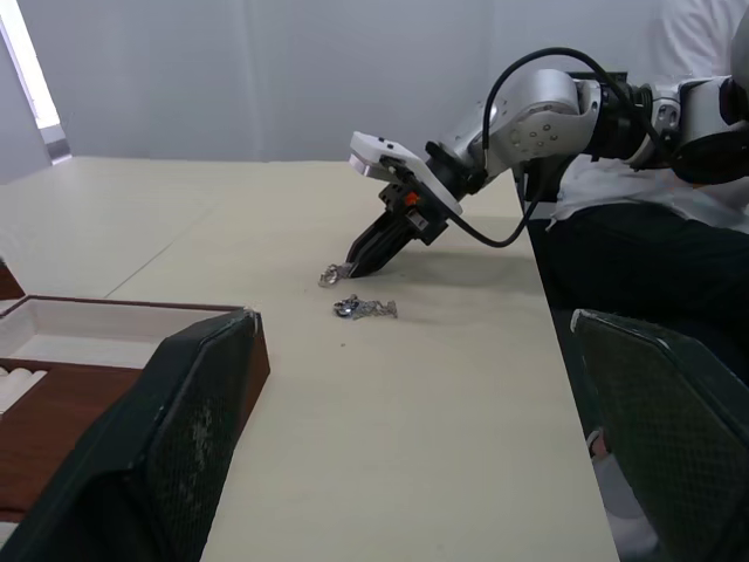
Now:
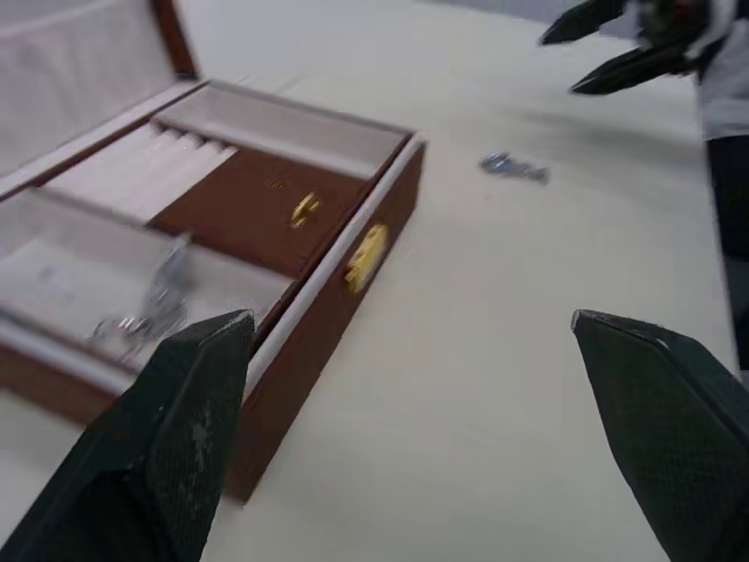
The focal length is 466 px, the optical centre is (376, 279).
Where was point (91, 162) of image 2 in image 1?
out of view
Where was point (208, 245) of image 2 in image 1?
out of view
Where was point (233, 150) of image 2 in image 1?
[41, 374]
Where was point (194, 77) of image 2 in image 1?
[15, 294]
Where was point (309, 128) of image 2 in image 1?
[140, 322]
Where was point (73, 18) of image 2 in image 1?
out of view
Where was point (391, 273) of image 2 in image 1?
[243, 457]
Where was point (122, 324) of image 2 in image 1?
out of view
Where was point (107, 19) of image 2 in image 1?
out of view
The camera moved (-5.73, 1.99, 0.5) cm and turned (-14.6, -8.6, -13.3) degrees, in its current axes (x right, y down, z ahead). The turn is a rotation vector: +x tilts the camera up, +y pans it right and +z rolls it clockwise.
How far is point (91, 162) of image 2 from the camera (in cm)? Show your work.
In image 1: out of view, so can't triangulate
Depth ≈ 25.3 cm
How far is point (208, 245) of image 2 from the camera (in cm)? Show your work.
In image 1: out of view, so can't triangulate
Depth ≈ 21.0 cm
